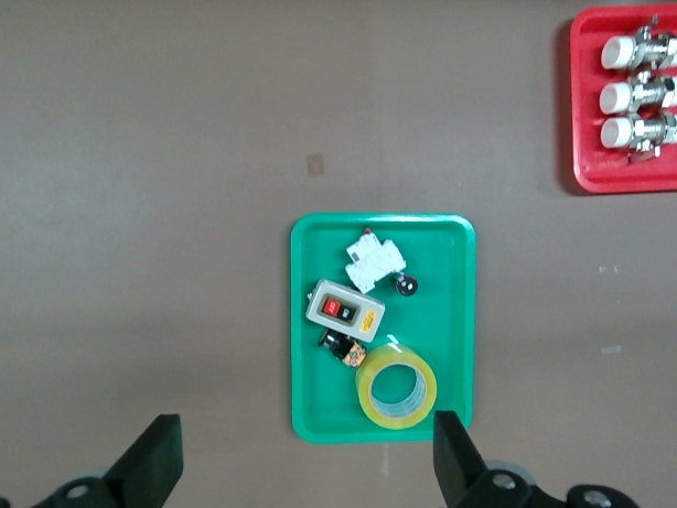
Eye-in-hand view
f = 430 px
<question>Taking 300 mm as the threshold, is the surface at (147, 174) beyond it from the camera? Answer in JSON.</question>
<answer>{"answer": true}</answer>
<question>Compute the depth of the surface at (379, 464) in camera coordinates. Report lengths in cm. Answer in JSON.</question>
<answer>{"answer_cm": 65.0}</answer>
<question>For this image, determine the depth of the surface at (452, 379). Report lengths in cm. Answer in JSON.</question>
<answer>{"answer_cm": 64.4}</answer>
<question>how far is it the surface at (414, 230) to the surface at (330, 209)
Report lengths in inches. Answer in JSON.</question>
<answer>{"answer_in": 5.0}</answer>
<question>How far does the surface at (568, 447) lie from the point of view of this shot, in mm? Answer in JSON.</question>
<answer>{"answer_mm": 667}</answer>
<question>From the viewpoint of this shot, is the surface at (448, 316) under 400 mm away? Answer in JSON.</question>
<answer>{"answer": false}</answer>
